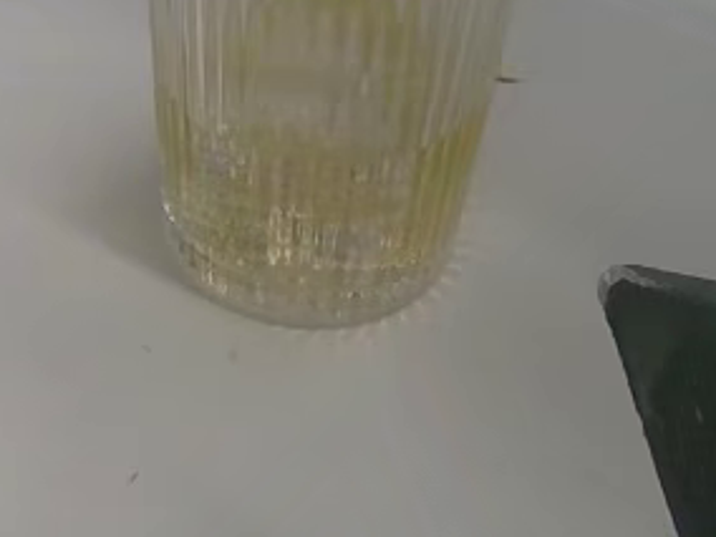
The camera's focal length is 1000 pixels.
1. Between pixel (366, 76) and pixel (376, 369), which is nearer the lens? Tell me briefly.
Pixel (366, 76) sits closer.
2. From the camera, how far is pixel (177, 414)? Tell me briefly.
I'd say 189 mm.
3. How far away does pixel (389, 460) sit from the point where this was shot? Tell me briefly.
Pixel (389, 460) sits about 187 mm away.
4. How far does the camera sit from pixel (79, 245)? Tell me briefly.
216 mm or so.
5. Find the real distance, not the image one, between pixel (79, 245) and pixel (177, 414). Tell me briefly.
Approximately 51 mm.
6. Distance of pixel (376, 369) relative to pixel (185, 26)? Tell me briefly.
It comes to 77 mm.
7. Pixel (185, 26) is how far from the camera? Tell me briefly.
Roughly 170 mm.
8. Let me know the depth of pixel (316, 394). Tell me briefly.
Somewhere near 196 mm.
